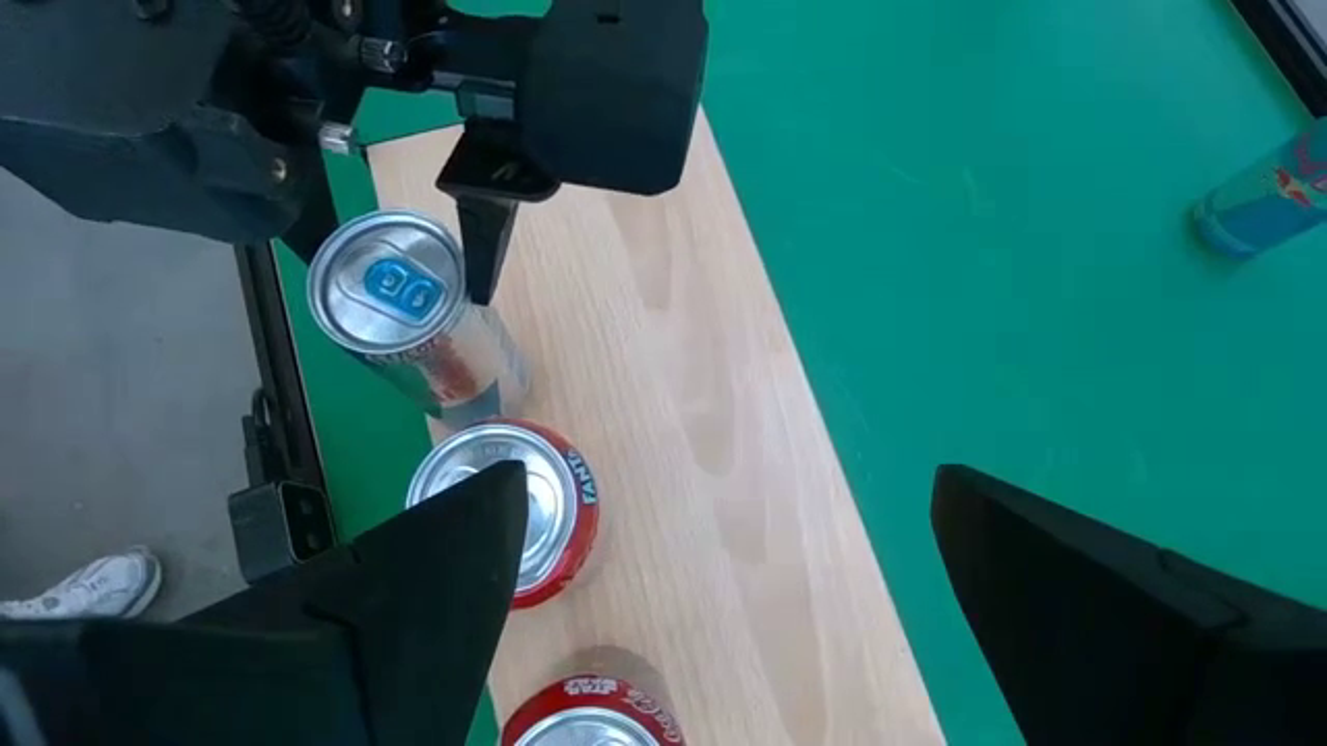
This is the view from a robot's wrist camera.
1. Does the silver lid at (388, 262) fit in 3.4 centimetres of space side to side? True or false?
False.
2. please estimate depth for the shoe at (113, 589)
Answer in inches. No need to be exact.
Approx. 39 inches.
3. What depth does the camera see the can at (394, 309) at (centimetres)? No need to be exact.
Approx. 22 centimetres.
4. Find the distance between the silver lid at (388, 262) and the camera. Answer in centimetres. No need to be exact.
Approx. 22 centimetres.
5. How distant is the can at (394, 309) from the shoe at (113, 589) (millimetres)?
Approx. 1102 millimetres.
